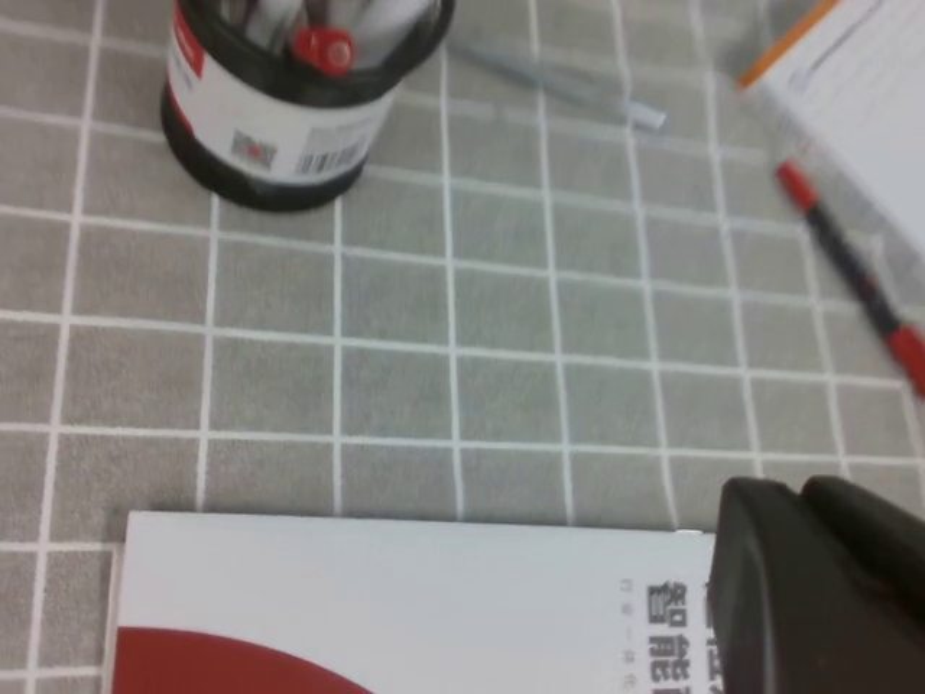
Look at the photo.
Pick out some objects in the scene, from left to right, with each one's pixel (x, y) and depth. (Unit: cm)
1. white notebook: [208, 603]; 29.5 cm
2. black mesh pen holder: [260, 129]; 29.6 cm
3. red marker: [331, 51]; 26.5 cm
4. gray pen: [573, 87]; 42.1 cm
5. white notebook: [846, 84]; 46.7 cm
6. red and black pen: [904, 341]; 43.1 cm

